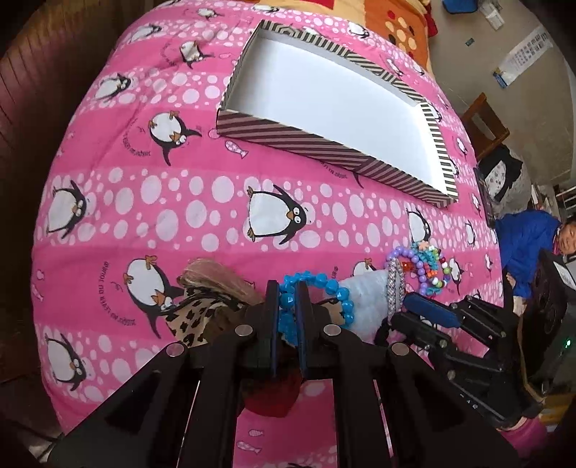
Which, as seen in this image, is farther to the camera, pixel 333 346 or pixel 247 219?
pixel 247 219

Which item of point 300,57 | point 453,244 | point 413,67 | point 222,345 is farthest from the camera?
point 413,67

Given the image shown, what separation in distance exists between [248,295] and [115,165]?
15.4 cm

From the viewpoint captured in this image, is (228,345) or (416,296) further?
(416,296)

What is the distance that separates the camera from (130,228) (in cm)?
14.0

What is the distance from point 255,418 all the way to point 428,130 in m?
0.46

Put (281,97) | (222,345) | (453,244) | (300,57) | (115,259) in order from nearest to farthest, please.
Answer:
(222,345), (115,259), (281,97), (300,57), (453,244)

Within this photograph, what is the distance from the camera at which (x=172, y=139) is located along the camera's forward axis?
0.17 m

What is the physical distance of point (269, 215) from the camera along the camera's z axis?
182mm

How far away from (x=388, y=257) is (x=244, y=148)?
0.581ft

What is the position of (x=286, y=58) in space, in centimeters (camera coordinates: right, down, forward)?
(0.1, -24.9, 23.9)

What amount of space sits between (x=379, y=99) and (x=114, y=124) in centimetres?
36.3

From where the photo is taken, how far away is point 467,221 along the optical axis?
0.31m

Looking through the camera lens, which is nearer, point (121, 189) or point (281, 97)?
point (121, 189)

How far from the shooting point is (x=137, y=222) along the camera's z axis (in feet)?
0.47

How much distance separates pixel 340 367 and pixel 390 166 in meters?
0.20

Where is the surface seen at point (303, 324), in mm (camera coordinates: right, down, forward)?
(7, 36, 85)

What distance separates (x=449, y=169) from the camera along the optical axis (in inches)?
10.36

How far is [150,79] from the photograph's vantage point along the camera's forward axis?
16.4 centimetres

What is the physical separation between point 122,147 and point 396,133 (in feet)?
1.13

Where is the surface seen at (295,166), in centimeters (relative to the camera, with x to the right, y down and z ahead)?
(1.0, -6.5, 20.2)

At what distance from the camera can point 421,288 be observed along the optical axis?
212 millimetres

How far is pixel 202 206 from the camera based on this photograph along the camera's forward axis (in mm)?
165
